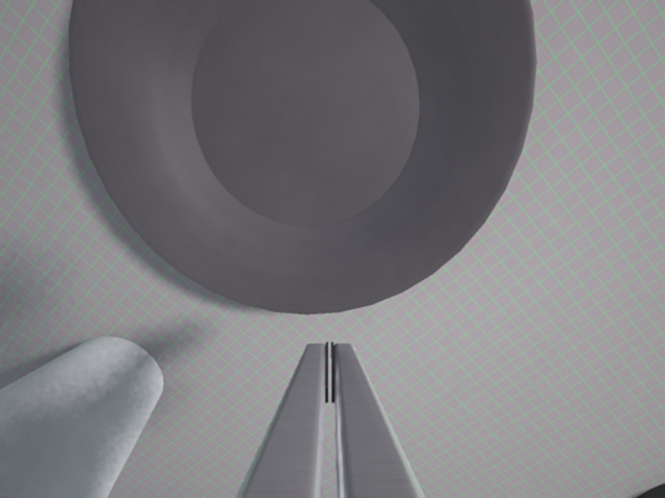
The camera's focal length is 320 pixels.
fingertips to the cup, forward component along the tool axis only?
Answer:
2.2 centimetres
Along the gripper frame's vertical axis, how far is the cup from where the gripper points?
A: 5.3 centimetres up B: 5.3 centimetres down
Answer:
B
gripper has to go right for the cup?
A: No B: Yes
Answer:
A
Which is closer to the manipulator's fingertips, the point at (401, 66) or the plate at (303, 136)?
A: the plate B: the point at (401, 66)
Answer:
A
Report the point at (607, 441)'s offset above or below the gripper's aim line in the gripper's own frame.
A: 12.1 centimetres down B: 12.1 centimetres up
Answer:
A
